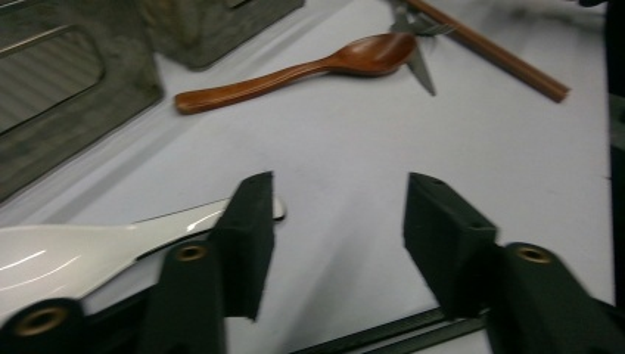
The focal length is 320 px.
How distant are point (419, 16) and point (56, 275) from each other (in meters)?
0.328

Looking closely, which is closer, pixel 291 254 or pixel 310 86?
pixel 291 254

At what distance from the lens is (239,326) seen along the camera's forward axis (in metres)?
0.128

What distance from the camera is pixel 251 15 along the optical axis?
243 mm

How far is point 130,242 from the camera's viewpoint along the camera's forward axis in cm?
13.5

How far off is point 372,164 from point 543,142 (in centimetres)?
12.3

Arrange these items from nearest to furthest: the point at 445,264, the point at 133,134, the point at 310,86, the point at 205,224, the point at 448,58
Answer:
1. the point at 445,264
2. the point at 205,224
3. the point at 133,134
4. the point at 310,86
5. the point at 448,58

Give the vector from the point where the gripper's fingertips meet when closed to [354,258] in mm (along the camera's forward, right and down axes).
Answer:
(38, 10, 32)

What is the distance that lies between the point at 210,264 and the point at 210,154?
127 millimetres

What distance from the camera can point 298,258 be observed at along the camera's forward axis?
14.8 centimetres

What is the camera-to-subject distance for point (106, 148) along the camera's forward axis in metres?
0.178

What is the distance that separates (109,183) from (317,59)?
169 mm

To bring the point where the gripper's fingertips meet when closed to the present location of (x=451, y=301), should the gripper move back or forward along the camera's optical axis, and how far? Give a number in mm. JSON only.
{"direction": "back", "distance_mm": 39}

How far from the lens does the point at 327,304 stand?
0.446 feet

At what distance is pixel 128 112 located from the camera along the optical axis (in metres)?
0.189

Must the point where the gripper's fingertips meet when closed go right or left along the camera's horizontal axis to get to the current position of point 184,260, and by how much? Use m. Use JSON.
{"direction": "left", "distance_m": 0.037}

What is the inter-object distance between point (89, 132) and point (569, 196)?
0.901 feet

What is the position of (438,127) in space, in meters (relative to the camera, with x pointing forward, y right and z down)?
(0.213, 0.085, -0.032)

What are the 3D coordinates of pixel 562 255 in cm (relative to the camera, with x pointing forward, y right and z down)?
(16.0, 12.7, 4.0)

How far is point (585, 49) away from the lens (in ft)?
0.979

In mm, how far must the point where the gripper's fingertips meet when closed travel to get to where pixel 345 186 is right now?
64

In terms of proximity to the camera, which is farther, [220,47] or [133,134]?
[220,47]

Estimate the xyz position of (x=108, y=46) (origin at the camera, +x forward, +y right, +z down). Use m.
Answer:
(0.159, -0.102, -0.065)

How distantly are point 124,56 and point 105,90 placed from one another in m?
0.021

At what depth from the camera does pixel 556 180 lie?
0.191m

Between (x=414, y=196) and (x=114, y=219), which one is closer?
(x=414, y=196)

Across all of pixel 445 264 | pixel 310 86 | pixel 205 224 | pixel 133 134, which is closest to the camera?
pixel 445 264
